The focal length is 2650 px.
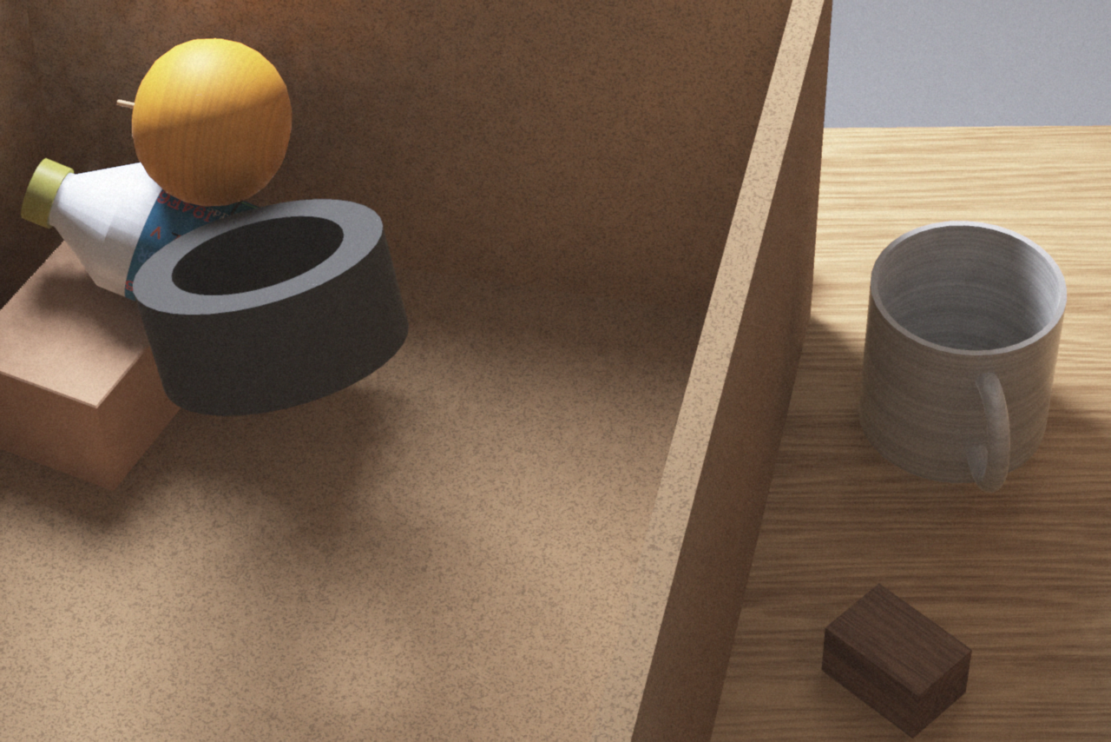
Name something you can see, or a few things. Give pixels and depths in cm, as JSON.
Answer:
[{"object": "box", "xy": [77, 375], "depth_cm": 121.3}, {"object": "block", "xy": [896, 660], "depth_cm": 112.8}]

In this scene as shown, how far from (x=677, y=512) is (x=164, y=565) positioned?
35.3cm

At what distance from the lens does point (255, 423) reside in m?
1.269

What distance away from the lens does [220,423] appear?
127.0 centimetres

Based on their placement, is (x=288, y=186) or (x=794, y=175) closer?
(x=794, y=175)

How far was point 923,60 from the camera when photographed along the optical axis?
109.63 inches

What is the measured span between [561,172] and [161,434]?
0.229 meters

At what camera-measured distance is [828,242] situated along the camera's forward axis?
1.357 meters

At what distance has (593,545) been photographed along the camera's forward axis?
1.212m

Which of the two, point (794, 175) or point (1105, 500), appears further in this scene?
point (1105, 500)

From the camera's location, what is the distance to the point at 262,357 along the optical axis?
109.5 cm

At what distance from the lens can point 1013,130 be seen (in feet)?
4.646

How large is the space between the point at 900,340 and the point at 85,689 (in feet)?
1.290

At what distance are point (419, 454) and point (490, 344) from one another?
0.080m

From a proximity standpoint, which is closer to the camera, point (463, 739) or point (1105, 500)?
point (463, 739)

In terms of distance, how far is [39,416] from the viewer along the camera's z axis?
4.021 ft

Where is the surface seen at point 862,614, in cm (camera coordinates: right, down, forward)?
(13.3, 10.5, 114.6)

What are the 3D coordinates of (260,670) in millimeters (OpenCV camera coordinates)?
(-129, 131, 1164)
